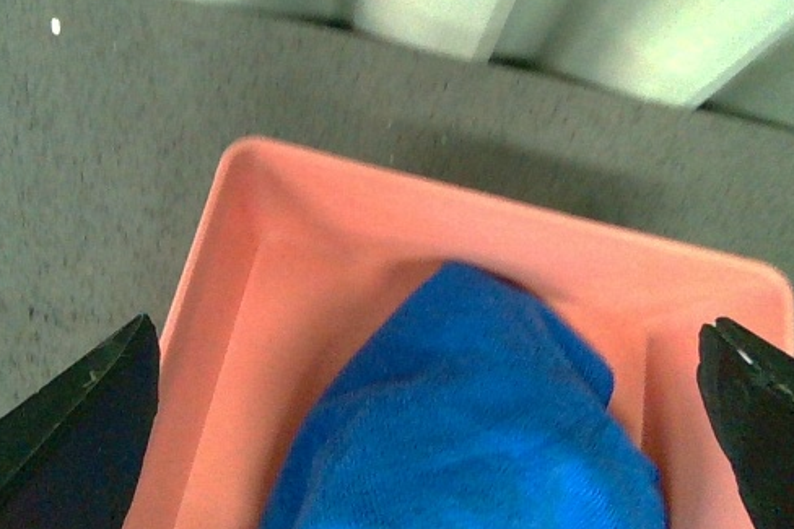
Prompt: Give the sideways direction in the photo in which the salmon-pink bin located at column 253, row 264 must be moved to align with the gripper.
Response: right

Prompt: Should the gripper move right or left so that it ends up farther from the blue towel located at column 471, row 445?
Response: left

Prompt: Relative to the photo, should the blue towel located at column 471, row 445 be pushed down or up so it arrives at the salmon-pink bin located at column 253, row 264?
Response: up

